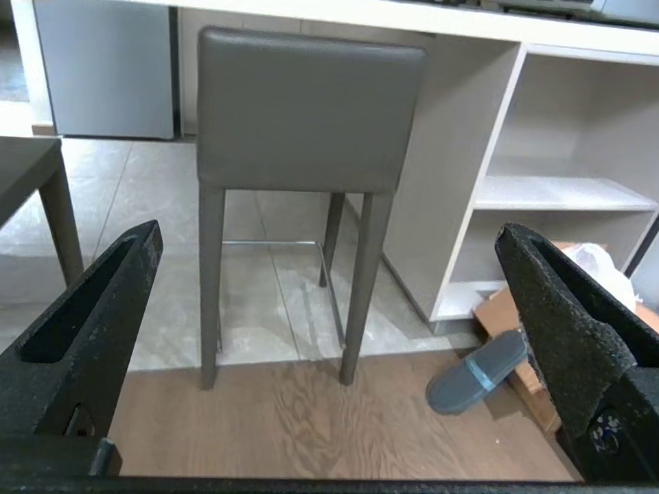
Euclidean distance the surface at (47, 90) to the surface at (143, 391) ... 1.88 m
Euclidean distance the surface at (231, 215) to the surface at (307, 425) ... 1.00 m
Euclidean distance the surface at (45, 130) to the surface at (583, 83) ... 2.43 m
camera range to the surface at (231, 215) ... 1.77 m
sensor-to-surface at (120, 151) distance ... 2.18 m
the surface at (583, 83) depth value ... 1.33 m
